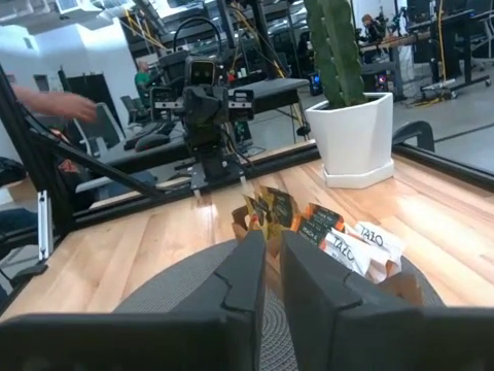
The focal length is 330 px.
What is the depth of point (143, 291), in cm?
44.8
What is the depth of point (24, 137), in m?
0.677
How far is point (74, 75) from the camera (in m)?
4.911
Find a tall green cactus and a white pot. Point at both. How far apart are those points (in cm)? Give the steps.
Tall green cactus: pixel (330, 20), depth ≈ 51.3 cm
White pot: pixel (351, 129), depth ≈ 53.5 cm
Offset across the image ≈ 16.9 cm
Depth offset = 53.5 − 51.3 = 2.2 cm
Total distance = √(offset across the image² + depth offset²) = √(16.9² + 2.2²) = 17.0 cm
